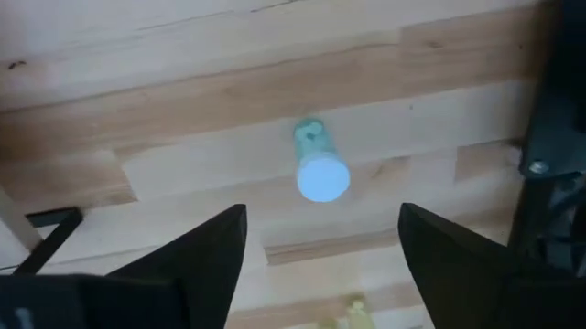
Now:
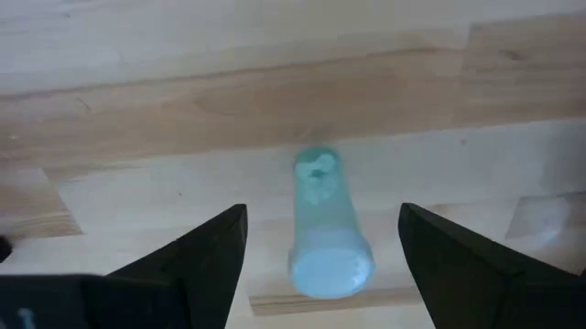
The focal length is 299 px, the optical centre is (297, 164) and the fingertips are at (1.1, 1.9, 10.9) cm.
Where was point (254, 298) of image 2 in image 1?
[268, 248]
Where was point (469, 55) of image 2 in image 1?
[403, 47]
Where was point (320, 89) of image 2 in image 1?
[307, 76]
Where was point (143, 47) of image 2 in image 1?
[188, 55]
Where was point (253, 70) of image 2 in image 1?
[261, 67]
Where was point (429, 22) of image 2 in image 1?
[373, 27]
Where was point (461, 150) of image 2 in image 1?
[409, 114]
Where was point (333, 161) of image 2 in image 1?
[321, 126]
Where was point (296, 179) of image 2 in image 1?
[296, 141]
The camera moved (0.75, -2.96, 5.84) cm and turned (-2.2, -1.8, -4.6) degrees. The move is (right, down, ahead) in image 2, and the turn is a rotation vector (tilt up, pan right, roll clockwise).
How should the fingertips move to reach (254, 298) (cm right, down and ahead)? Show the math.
In image 1: (268, 248)
Lens distortion: small
Without the rotation = (268, 248) rotated by (2.2, 1.8, 4.6) degrees = (272, 233)
Shift in y = 233 - 298 = -65 px
Pixels from centre = 233 - 164 = 69 px
Depth = (focal length * move down - pixels from centre * move ahead) / shift = (299 * (-2.96) - 69 * 5.84) / (-65) = (-885.04 - 402.96) / (-65) = -1288 / (-65) = 19.8 cm
Right of the camera = (x - centre x) * depth / focal length = (254 - 297) * 19.8 / 299 = -2.8 cm
Down from the camera = (y - centre y) * depth / focal length = (298 - 164) * 19.8 / 299 = 8.9 cm
Offset = (right, down, depth) - fingertips = (-2.8, 8.9, 19.8) - (1.1, 1.9, 10.9) = (-3.9, 7.0, 8.9) cm
Would closing now pinch that exact spot? no
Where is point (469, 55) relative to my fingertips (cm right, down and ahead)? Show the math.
In image 1: (403, 47)
Lens distortion: small
Without the rotation = (403, 47) rotated by (2.2, 1.8, 4.6) degrees = (425, 42)
Shift in x = 425 - 469 = -44 px
Pixels from centre = 425 - 297 = 128 px
Depth = (focal length * move right - pixels from centre * move ahead) / shift = (299 * 0.75 - 128 * 5.84) / (-44) = (224.25 - 747.52) / (-44) = -523.27 / (-44) = 11.9 cm
Right of the camera = (x - centre x) * depth / focal length = (469 - 297) * 11.9 / 299 = 6.8 cm
Down from the camera = (y - centre y) * depth / focal length = (55 - 164) * 11.9 / 299 = -4.3 cm
Offset = (right, down, depth) - fingertips = (6.8, -4.3, 11.9) - (1.1, 1.9, 10.9) = (5.7, -6.2, 1.0) cm
Would closing now pinch that exact spot? no
